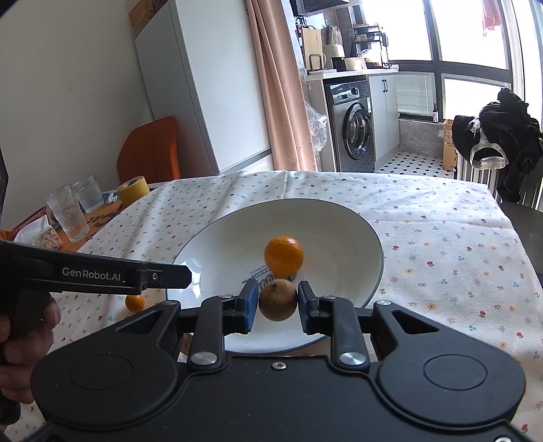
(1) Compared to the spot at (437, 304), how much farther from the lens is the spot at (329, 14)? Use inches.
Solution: about 71.6 inches
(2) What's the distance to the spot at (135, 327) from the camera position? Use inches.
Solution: about 2.8 inches
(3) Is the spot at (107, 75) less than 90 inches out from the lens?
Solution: yes
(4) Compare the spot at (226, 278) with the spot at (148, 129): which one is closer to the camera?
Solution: the spot at (226, 278)
